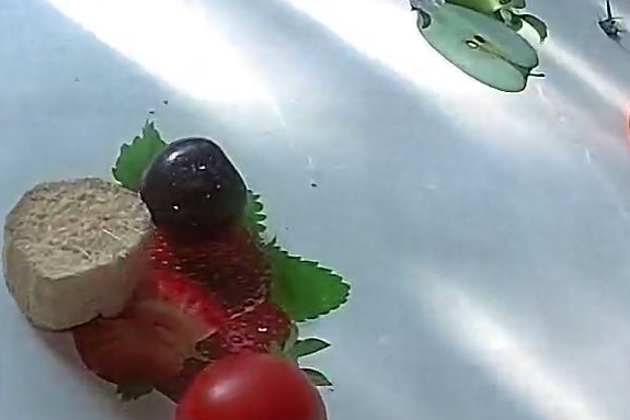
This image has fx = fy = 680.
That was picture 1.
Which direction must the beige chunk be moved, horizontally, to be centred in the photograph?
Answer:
right
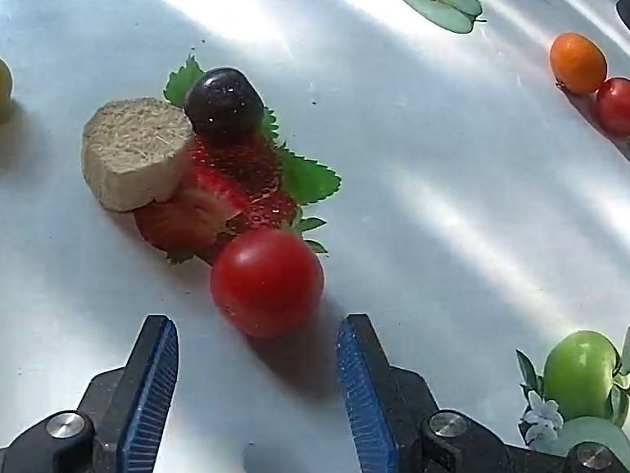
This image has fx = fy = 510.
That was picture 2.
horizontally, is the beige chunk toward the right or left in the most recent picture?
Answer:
left
